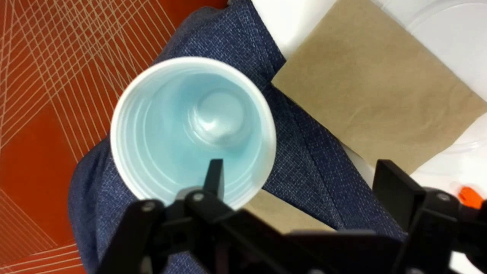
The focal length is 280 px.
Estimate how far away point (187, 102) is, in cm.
24.6
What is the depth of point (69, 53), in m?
0.526
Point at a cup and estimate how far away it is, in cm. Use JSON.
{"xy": [191, 118], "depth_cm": 26.3}
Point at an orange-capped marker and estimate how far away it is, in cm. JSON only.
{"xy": [470, 199], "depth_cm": 27.5}
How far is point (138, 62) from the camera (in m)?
0.525
